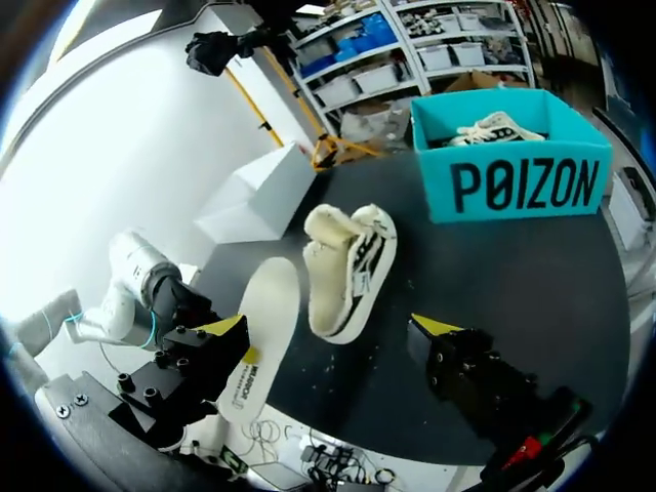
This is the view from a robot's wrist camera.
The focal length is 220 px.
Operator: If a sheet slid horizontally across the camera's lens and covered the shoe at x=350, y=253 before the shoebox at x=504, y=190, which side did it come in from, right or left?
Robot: left
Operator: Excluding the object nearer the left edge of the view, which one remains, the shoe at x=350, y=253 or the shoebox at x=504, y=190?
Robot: the shoebox
